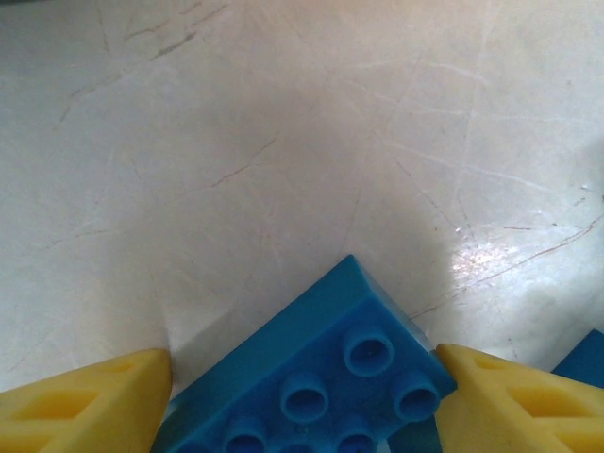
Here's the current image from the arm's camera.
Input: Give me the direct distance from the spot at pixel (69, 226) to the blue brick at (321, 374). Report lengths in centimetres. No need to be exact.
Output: 6
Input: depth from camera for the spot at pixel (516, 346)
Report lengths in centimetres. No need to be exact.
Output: 10
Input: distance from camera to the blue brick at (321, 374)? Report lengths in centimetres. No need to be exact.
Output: 8
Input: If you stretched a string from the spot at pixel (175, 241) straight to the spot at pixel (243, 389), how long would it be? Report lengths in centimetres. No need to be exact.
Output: 4
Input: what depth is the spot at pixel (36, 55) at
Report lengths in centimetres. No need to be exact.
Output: 7
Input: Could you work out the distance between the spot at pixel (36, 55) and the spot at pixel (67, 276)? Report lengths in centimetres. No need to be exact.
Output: 5
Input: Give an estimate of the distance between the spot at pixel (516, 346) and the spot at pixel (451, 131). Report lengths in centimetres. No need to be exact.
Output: 6
